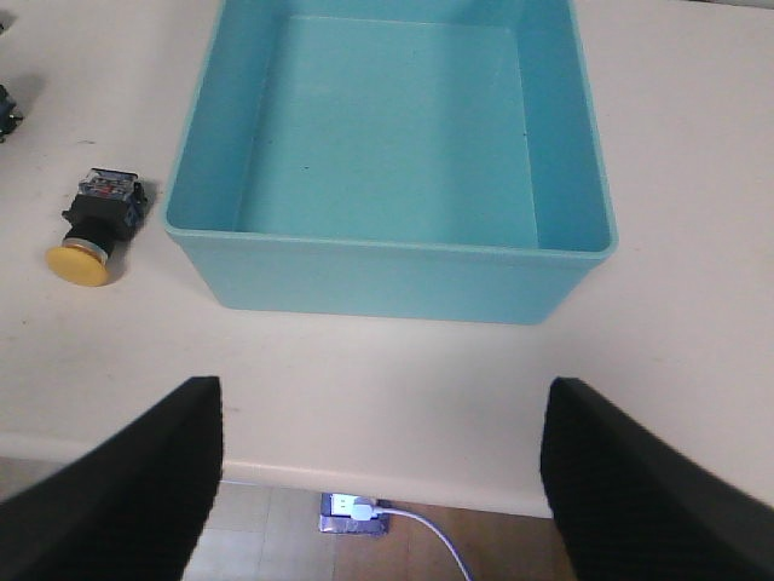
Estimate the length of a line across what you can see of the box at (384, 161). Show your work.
Real span ≈ 23.9 cm
Edge pixels: (178, 161), (600, 161)
Span in pixels = 600 - 178 = 422 px
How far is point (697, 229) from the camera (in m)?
0.45
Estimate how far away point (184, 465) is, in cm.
9.6
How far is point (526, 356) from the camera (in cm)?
39.3
